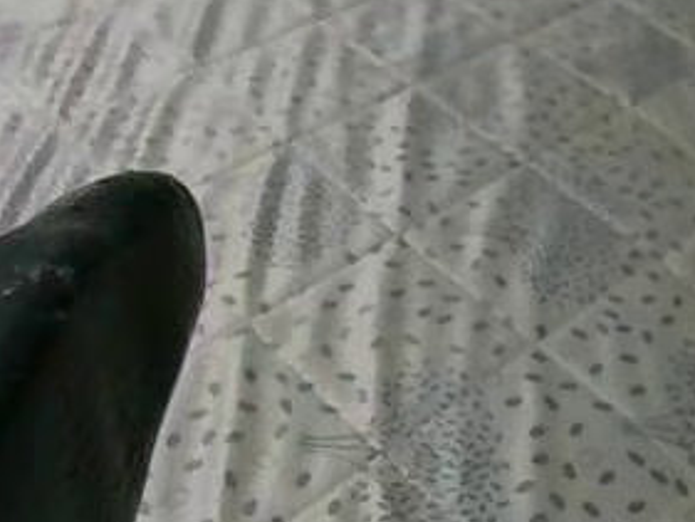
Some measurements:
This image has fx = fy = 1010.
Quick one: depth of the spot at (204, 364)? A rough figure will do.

Approximately 49 centimetres.

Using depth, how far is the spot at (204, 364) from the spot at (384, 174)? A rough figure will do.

My estimate is 16 centimetres.

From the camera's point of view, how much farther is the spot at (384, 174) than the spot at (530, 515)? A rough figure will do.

Around 15 centimetres deeper.

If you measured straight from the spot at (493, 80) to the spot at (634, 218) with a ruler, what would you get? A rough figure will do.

~14 centimetres

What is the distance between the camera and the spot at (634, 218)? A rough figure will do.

Roughly 55 centimetres from the viewpoint.

